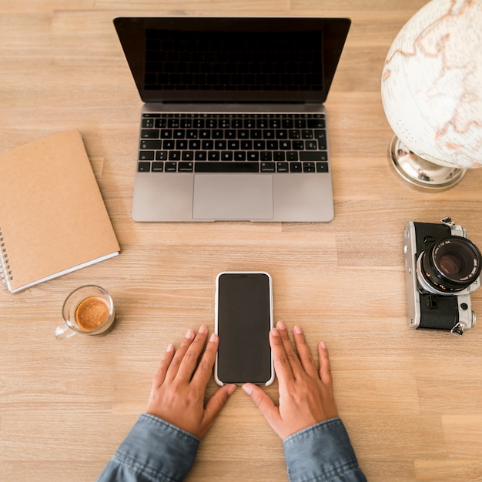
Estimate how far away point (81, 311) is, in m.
0.723
